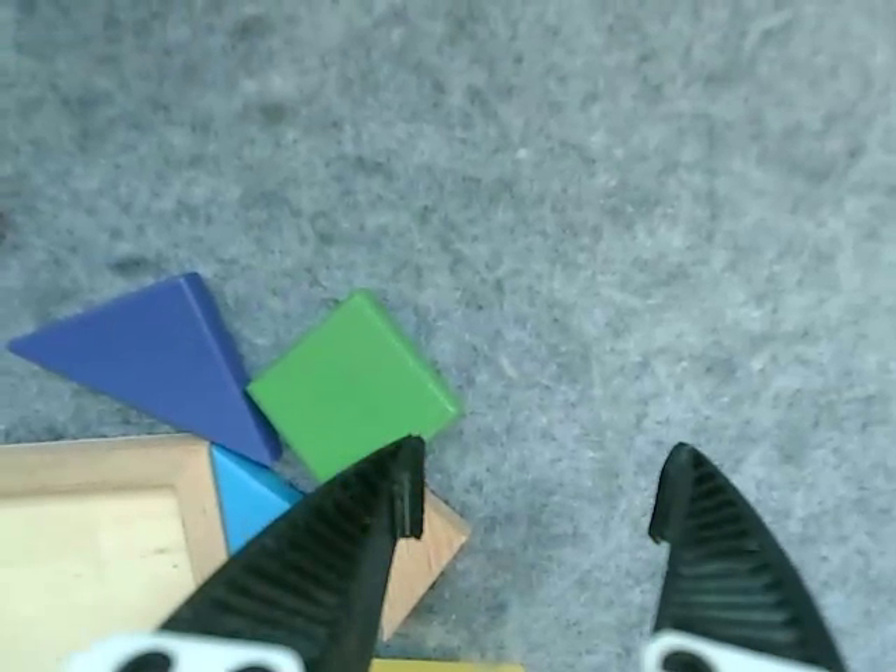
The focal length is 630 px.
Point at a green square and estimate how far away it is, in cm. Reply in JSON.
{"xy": [349, 385], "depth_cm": 13.7}
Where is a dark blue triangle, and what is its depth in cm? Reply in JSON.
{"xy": [146, 356], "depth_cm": 14.0}
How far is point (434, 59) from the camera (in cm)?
13.3
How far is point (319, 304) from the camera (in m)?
0.145
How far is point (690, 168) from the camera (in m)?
0.132
